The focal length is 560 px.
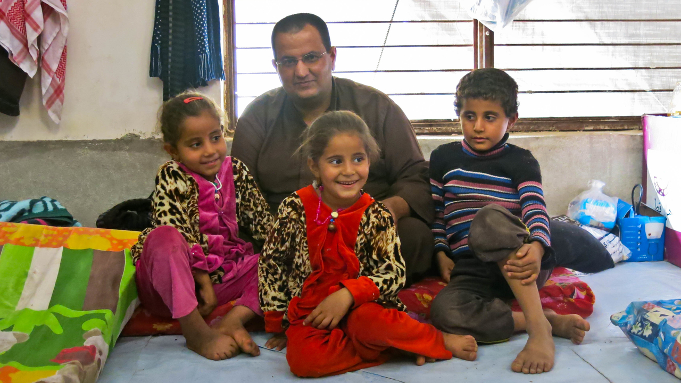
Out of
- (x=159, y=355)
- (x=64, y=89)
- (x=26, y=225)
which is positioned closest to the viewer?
(x=159, y=355)

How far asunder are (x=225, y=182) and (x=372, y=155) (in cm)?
60

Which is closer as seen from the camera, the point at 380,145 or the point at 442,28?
the point at 380,145

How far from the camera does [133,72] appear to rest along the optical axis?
3.09 m

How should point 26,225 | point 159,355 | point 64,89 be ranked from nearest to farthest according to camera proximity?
point 159,355, point 26,225, point 64,89

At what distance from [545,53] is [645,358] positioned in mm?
2322

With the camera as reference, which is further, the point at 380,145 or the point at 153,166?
the point at 153,166

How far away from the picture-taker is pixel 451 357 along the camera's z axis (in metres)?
1.72

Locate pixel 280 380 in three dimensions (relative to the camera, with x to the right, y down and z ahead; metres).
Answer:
(-0.17, 0.54, 1.59)

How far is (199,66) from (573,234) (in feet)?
6.55

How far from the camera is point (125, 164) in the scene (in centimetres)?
310

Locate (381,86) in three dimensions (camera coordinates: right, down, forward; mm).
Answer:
(262, -664, 3541)

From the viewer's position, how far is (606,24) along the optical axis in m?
3.48

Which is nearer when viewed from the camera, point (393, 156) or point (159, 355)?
point (159, 355)

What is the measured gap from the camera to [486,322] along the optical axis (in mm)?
1781

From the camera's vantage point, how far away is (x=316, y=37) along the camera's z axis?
2217 millimetres

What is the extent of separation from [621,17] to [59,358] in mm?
3529

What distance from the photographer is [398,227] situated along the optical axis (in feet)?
7.06

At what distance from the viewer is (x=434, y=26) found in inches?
136

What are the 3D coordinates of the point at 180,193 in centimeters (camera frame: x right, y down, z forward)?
(-56, 1, 193)

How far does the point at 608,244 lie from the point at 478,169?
1225mm

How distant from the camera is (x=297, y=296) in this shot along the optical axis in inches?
70.4

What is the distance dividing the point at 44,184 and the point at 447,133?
234 centimetres
